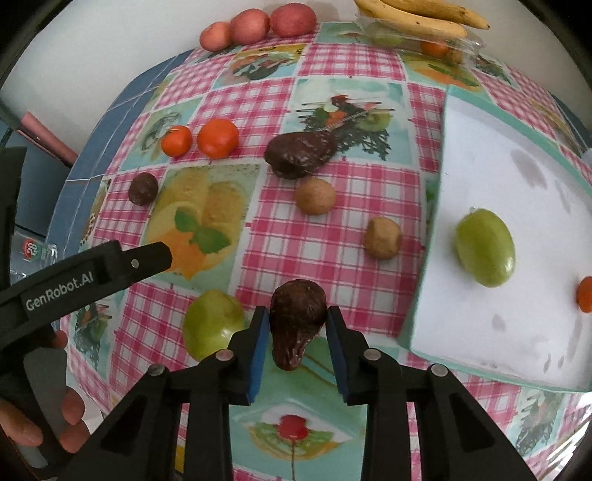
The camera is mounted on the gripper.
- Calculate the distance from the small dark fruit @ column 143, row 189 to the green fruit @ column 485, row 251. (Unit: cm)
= 27.5
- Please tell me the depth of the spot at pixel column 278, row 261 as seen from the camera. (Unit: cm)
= 15.5
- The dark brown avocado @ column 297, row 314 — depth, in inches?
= 4.4
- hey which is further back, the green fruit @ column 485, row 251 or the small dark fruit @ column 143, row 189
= small dark fruit
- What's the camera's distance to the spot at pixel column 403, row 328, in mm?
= 120
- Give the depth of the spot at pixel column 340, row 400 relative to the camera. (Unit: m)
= 0.122
